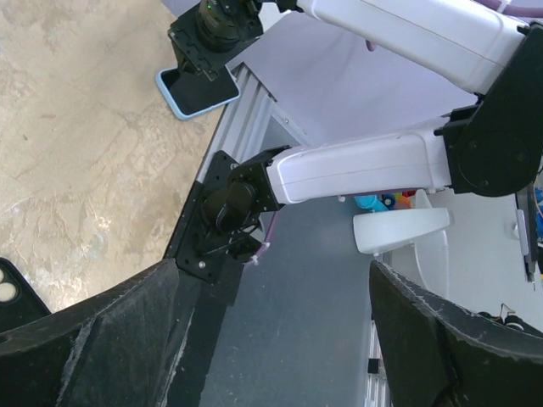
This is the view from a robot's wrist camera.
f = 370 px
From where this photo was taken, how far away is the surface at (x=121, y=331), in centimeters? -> 10.0 centimeters.
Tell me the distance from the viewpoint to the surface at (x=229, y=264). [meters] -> 0.537 meters.
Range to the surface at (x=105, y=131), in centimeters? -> 45.5 centimeters.
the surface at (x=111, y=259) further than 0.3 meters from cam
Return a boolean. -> True
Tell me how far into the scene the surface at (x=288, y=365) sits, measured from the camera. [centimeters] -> 57.6 centimeters.
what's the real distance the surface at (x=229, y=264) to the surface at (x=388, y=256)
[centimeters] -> 53.2 centimeters.
